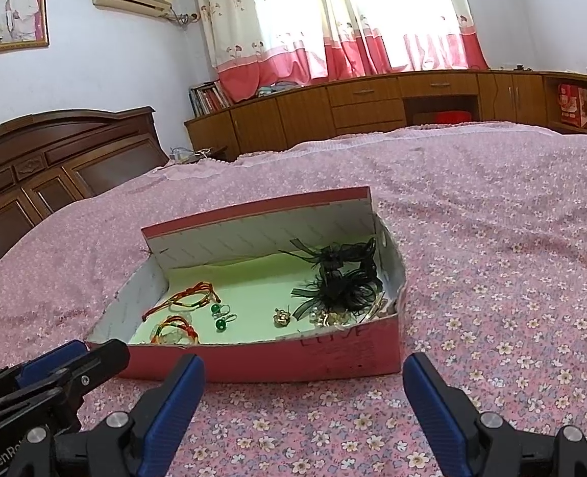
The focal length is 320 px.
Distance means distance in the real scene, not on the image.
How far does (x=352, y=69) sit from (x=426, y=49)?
623mm

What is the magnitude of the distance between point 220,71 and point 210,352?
2.613 metres

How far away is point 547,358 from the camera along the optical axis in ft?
0.475

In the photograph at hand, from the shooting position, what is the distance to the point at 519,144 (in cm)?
44.8

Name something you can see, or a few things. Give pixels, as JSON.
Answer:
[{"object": "dark wooden headboard", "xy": [20, 170]}]

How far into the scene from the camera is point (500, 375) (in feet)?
0.503

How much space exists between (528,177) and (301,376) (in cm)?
40.4

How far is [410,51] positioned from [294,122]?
1098 mm

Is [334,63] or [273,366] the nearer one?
[273,366]

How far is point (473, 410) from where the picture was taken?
6.7cm

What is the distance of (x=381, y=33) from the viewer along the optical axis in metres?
1.999

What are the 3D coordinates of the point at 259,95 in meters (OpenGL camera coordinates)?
(-0.266, 1.118, -2.261)

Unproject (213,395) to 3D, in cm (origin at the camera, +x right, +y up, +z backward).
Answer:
(-6.2, -11.7, -21.0)

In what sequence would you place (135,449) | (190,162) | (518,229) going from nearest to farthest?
(135,449) < (518,229) < (190,162)

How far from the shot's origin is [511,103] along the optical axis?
1.657 meters

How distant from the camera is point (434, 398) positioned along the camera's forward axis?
7.6 cm

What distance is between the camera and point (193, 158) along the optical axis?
1953 millimetres

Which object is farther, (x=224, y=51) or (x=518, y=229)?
(x=224, y=51)
